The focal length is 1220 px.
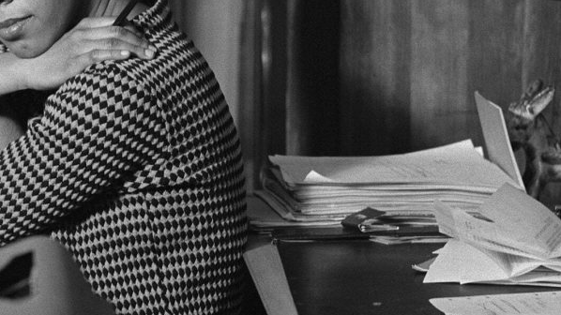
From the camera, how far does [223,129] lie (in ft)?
5.50

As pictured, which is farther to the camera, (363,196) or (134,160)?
(363,196)

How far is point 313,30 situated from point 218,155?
1227 millimetres

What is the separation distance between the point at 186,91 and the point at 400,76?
104cm

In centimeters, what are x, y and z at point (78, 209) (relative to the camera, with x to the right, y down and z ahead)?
(-27, 7, 163)

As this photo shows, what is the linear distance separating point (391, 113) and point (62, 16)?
1.03 meters

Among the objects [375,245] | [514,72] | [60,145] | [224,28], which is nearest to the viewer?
[60,145]

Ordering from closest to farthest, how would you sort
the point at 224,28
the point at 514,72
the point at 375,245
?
the point at 375,245 → the point at 514,72 → the point at 224,28

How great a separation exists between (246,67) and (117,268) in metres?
2.41

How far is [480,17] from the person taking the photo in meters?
2.57

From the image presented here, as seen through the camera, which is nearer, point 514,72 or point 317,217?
point 317,217

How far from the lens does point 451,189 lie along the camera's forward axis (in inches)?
84.4

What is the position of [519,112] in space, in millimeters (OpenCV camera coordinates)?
(436, -84, 2318)

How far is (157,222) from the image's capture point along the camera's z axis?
1617 millimetres

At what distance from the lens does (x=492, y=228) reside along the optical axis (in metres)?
1.75

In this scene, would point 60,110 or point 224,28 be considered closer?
point 60,110

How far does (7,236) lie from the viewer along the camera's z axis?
1597 mm

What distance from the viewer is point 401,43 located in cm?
256

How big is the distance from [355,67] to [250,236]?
67 centimetres

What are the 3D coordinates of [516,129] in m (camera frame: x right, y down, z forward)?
(0.43, -0.05, 2.33)

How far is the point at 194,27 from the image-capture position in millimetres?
4041

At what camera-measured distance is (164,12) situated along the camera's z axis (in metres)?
1.71

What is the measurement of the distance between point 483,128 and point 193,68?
0.90 m
